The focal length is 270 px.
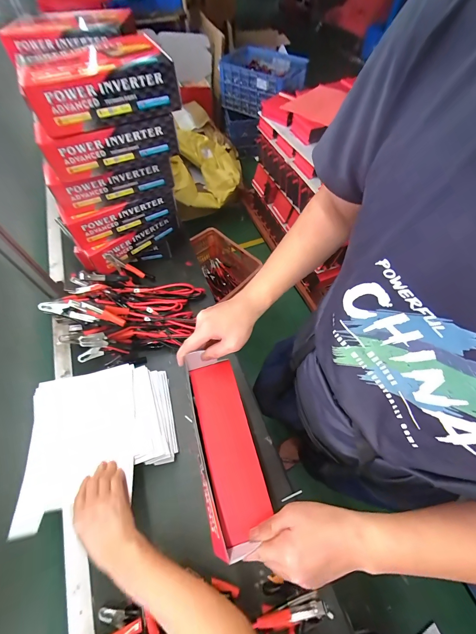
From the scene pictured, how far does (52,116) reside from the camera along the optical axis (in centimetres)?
48.7

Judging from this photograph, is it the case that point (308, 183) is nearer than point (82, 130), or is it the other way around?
point (82, 130)

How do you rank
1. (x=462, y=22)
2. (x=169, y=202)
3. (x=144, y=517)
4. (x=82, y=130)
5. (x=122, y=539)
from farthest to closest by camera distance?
(x=169, y=202), (x=144, y=517), (x=82, y=130), (x=122, y=539), (x=462, y=22)

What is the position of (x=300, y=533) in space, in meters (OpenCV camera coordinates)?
(0.076, 0.261, 0.329)

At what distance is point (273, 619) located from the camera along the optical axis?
0.419 m

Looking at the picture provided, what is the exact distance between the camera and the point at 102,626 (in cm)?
44.3

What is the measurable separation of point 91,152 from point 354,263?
580mm

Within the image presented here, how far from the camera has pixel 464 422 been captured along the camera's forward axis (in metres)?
0.222

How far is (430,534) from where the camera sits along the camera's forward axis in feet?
1.007

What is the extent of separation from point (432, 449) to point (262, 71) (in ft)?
8.645

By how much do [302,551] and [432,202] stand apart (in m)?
0.383

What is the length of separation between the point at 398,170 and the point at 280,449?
1219 mm

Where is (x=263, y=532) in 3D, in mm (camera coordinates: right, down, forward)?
(34, 279, 353)

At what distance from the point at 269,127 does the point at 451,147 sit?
1543 millimetres

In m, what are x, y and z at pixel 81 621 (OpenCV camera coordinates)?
(-0.259, 0.504, 0.451)

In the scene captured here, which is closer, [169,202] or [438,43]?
[438,43]

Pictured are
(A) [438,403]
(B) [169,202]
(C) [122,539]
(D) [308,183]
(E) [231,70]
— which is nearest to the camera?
(A) [438,403]

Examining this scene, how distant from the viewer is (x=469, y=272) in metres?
0.185

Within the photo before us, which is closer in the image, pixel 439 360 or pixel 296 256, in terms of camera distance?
pixel 439 360

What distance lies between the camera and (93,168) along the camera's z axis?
58.4 centimetres

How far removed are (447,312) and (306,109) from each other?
1.447 m

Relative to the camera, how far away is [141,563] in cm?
36.4

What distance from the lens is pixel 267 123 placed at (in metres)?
1.423
